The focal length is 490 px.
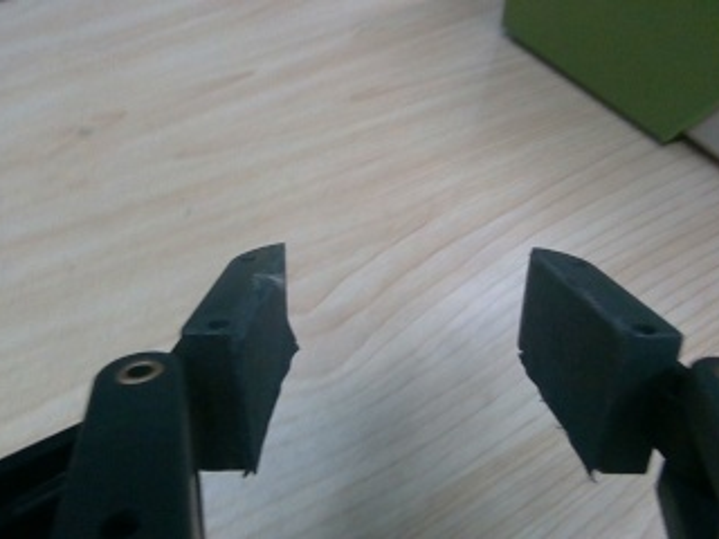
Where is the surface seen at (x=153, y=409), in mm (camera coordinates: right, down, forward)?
(-26, 18, 61)

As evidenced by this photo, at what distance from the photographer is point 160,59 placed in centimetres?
28.8

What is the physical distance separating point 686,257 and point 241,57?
0.247 metres

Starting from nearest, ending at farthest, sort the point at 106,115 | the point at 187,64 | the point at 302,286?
1. the point at 302,286
2. the point at 106,115
3. the point at 187,64

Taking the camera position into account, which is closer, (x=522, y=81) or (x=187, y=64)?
(x=522, y=81)

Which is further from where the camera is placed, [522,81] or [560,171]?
[522,81]

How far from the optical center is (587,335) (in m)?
0.081

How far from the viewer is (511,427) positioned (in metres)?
0.144

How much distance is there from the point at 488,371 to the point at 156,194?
6.26 inches

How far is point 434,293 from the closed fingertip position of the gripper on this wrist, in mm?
64

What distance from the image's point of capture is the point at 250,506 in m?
0.136

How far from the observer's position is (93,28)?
0.320 m

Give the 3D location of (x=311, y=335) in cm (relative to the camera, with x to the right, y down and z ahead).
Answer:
(-1.7, 2.3, 16.8)

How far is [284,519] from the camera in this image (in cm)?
13.4

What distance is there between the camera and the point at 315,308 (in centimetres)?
17.4

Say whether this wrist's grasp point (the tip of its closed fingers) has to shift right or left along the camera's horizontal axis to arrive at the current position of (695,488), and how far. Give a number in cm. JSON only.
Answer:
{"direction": "right", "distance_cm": 3.6}

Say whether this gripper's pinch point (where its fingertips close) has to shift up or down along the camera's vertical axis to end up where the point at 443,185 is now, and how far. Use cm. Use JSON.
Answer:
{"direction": "up", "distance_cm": 4.3}

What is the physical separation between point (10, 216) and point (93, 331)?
3.32 inches

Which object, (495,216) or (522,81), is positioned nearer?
(495,216)

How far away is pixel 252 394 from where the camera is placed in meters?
0.079

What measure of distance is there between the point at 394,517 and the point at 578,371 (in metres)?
0.075

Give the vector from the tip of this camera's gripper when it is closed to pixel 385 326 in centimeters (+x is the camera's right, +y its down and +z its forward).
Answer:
(-0.1, 1.2, 5.4)

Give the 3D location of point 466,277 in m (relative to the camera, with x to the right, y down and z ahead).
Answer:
(0.039, 0.003, 0.178)

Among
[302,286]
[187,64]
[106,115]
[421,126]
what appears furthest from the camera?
[187,64]

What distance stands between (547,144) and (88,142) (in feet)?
0.727

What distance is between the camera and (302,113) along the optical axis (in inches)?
9.66

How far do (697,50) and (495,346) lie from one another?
0.137 m
